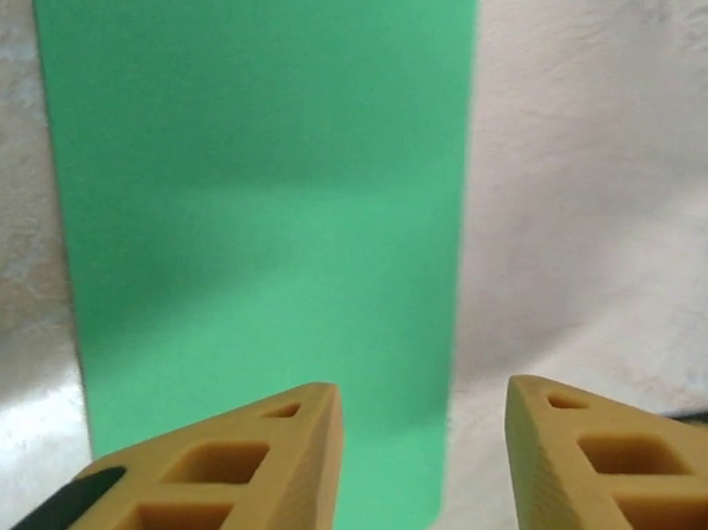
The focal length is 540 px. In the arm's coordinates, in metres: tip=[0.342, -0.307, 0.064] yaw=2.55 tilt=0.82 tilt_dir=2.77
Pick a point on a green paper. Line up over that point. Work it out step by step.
Green paper: pixel (255, 38)
Spot straight below the gripper: (274, 311)
Gap right in the image ≈ 0.000 m
Gap up in the image ≈ 0.060 m
Image right, in the arm's axes = (cos(yaw), sin(yaw)) = (cos(2.55), sin(2.55)) = (-0.830, 0.558)
Image up, in the arm's axes = (-sin(yaw), cos(yaw)) = (-0.558, -0.830)
Move = gap right × image right + gap up × image up = 0.000 × (-0.830, 0.558) + 0.060 × (-0.558, -0.830) = (-0.033, -0.050) m
New position = tip + move = (0.342, -0.307) + (-0.033, -0.050) = (0.309, -0.357) m
Distance to move = √((-0.033)² + (-0.050)²) = 0.060 m
Lined up already (within 0.02 m)? 0.060 ≥ 0.02, so no
